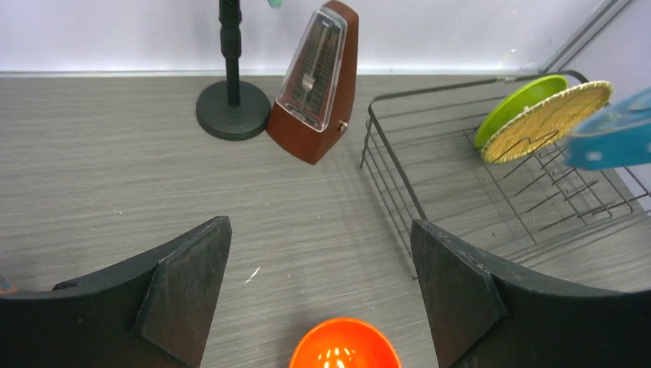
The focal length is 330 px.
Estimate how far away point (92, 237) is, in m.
0.37
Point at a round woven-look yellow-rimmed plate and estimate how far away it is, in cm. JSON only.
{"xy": [543, 123], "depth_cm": 45.9}
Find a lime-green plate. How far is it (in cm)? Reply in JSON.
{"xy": [548, 84], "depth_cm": 45.1}
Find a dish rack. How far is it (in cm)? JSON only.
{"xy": [532, 208], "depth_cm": 52.1}
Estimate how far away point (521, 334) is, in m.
0.07
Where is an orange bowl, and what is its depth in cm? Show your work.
Location: (345, 344)
Opposite edges: (299, 342), (389, 342)
Span in the image = 389 − 299 = 90 px
Physical span ≈ 8.9 cm
Depth = focal length × physical span / span in the image = 330 × 8.9 / 90 = 32.6 cm
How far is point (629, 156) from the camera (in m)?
0.24
